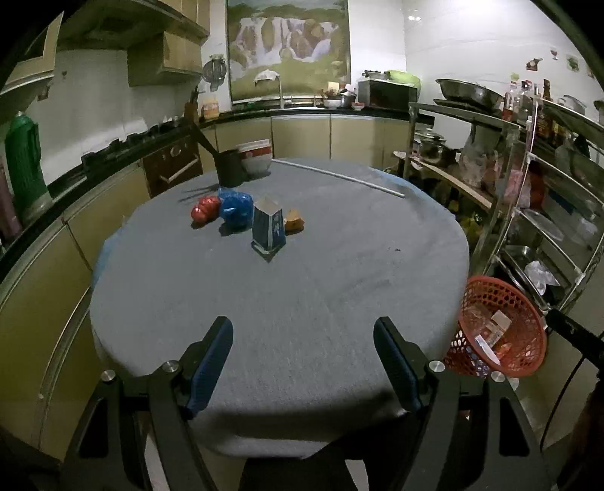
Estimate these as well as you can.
what depth is the white bowl near (256,155) at
[A] 204.0 cm [B] 61.7 cm [C] 92.0 cm [D] 137.0 cm
Answer: B
I'd like to know how much farther the dark cup near (231,168) is than the dark blue carton near (269,229) from where the camera is.
[A] 270.1 cm [B] 122.9 cm [C] 25.5 cm [D] 55.9 cm
Answer: C
Report the depth difference of the crumpled blue bag near (236,206) with respect to the grey-clothed round table near (302,283).
[A] 5.2 cm [B] 18.6 cm [C] 9.8 cm [D] 35.1 cm
Answer: C
At what distance from the camera does the red wrapper near (207,209) appear?
[A] 45.8 cm [B] 28.2 cm
Answer: A
Is the point at (344,108) or is the long white rod near (340,176) the farther one from the camera?
[A] the point at (344,108) [B] the long white rod near (340,176)
Answer: A
how far apart the long white rod near (340,176) and the dark blue carton near (269,229)
[A] 40.3 cm [B] 63.2 cm
Answer: A
I need the actual distance from the point at (260,327) to the grey-clothed round table near (302,283), not the on-screen one.
[A] 4.5 cm [B] 31.8 cm [C] 16.6 cm [D] 8.7 cm
Answer: D
Find the depth of the point at (294,90).
[A] 484.4 cm [B] 341.8 cm [C] 241.1 cm [D] 170.1 cm
Answer: D
